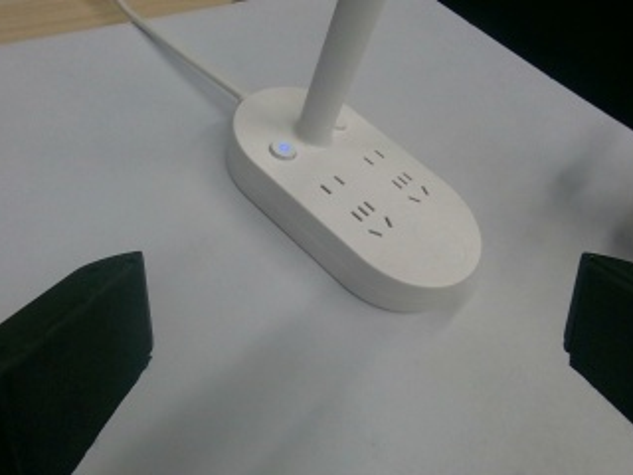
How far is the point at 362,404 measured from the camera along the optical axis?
213mm

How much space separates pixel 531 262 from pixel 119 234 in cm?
27.5

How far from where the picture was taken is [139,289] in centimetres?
8.2

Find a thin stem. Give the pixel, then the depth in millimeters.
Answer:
(335, 68), 231 millimeters

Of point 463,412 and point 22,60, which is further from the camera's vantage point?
point 22,60

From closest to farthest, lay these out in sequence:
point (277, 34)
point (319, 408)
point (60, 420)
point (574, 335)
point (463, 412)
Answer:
point (60, 420), point (574, 335), point (319, 408), point (463, 412), point (277, 34)

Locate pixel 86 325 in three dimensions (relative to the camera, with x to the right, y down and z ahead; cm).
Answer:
(-3.6, 1.4, 6.7)

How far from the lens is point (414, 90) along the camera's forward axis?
409 millimetres

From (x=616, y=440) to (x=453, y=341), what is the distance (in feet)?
0.35

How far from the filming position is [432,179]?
0.937 ft

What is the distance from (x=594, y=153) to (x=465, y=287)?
0.28m

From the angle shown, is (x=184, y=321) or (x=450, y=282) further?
(x=450, y=282)

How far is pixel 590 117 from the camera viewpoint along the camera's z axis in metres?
0.48

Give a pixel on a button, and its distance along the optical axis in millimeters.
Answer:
(281, 149), 256 millimeters

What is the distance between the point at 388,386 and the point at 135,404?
0.398 ft

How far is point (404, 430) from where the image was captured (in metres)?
0.21

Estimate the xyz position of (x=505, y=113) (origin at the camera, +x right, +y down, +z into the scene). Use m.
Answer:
(0.191, -0.125, 0.433)

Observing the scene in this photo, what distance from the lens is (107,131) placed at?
26.9 centimetres

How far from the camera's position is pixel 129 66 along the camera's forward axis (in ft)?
1.02
